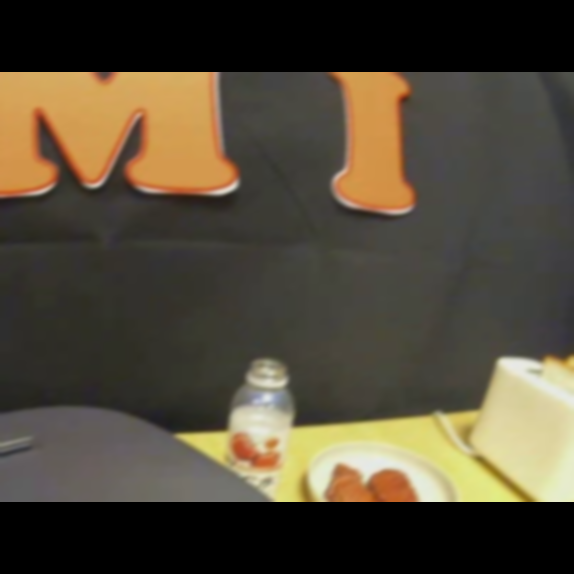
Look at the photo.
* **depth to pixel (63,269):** 22.1 in
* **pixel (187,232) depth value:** 24.4 in
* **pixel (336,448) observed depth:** 23.7 in
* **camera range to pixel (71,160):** 21.2 in
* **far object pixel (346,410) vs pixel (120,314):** Pixel (346,410)
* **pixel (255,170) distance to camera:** 25.4 in
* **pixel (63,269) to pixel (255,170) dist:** 12.4 in
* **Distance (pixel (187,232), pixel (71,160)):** 7.5 in
